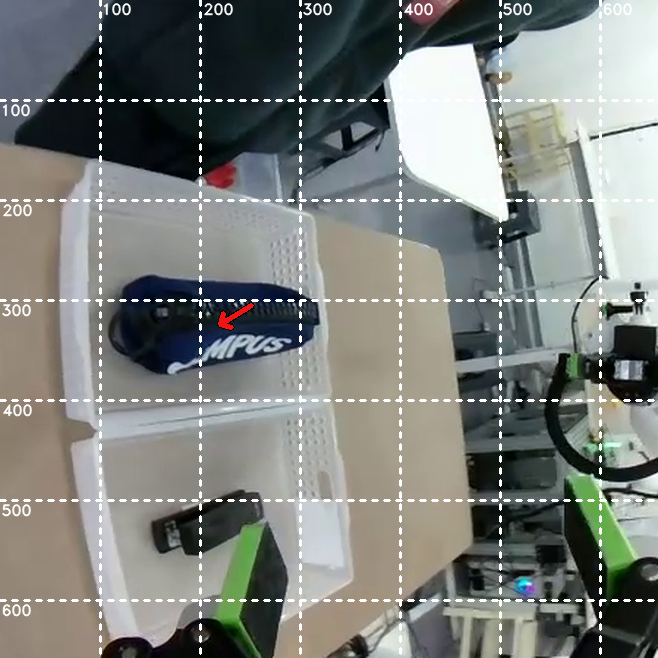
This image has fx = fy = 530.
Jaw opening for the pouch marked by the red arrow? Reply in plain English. To fit around the pouch marked by the red arrow, the fingers should spread 8.2 centimeters.
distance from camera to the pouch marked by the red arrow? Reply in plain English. The camera sees the pouch marked by the red arrow at a depth of 43.0 centimeters.
